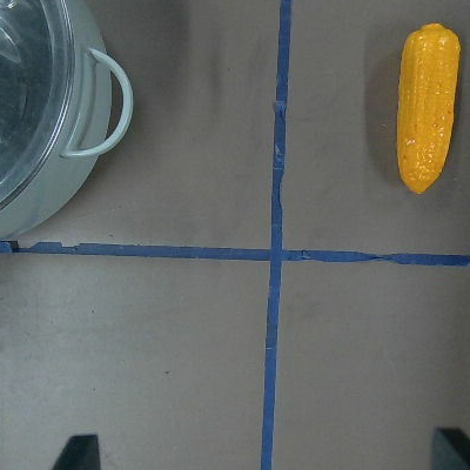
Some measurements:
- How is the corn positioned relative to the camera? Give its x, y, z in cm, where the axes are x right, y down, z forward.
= (16.5, -15.7, 43.5)
